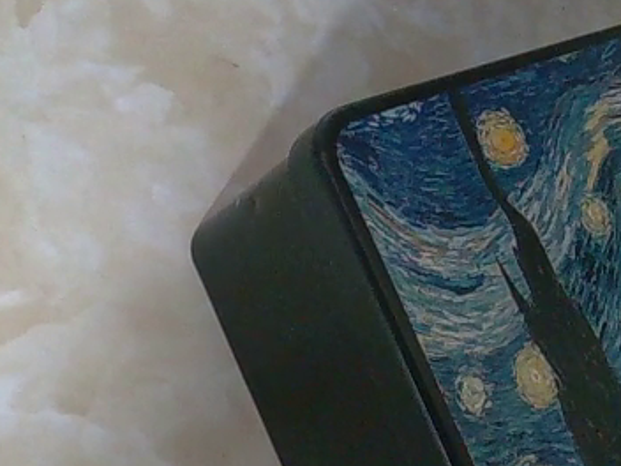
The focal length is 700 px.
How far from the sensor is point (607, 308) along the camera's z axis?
0.199 metres

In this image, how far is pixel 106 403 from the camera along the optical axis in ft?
0.666

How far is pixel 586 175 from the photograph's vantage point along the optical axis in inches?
8.26

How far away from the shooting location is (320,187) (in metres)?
0.163

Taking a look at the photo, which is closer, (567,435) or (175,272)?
(567,435)

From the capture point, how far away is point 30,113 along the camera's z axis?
0.216 metres

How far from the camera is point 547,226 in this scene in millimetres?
195

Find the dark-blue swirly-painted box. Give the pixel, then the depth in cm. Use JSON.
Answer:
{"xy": [588, 256], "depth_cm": 20.0}

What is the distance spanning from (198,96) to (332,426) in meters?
0.127

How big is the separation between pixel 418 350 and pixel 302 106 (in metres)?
0.139

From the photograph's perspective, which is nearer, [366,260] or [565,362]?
[366,260]

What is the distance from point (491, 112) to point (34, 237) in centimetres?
13.7

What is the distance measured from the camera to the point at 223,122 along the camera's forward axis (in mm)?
254

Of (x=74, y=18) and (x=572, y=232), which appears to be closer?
(x=572, y=232)

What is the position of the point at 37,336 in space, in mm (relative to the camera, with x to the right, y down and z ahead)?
(-81, 31, 198)

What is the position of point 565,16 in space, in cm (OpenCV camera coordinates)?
(12.9, -11.0, 38.1)

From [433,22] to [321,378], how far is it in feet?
0.654

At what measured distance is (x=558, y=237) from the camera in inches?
7.73
